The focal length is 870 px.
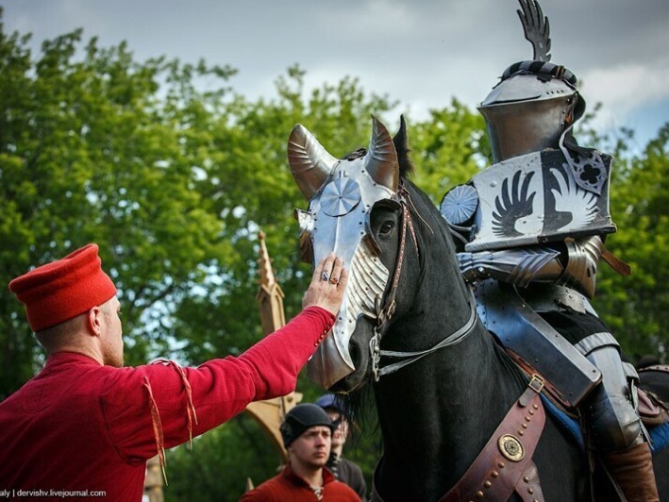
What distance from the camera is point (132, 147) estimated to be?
72.2 ft

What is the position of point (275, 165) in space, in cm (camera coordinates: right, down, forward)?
(-163, -235, 2404)

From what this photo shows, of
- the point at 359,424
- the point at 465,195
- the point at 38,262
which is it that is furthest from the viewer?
the point at 38,262

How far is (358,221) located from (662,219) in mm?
22057

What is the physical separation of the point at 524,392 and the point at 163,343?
57.5 ft

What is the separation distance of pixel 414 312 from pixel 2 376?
1854cm

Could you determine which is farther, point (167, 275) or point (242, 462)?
point (242, 462)

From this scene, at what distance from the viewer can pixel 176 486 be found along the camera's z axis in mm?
28069

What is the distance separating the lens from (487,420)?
4.09m

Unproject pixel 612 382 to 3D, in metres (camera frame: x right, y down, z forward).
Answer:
(1.42, 0.67, 4.47)

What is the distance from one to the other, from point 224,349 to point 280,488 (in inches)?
669

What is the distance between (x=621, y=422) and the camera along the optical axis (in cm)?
433

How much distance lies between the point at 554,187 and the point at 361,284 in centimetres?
199

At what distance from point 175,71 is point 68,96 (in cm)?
486

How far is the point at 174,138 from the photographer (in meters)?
22.7

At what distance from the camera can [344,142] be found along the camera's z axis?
982 inches

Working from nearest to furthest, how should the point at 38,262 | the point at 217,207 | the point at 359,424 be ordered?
the point at 359,424 → the point at 38,262 → the point at 217,207

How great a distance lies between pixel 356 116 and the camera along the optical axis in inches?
1063

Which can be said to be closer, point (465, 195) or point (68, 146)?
point (465, 195)

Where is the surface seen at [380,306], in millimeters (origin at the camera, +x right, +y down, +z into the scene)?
(190, 226, 3589)

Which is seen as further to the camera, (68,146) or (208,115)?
(208,115)

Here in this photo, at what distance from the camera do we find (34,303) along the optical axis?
290 cm

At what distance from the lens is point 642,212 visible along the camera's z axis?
999 inches
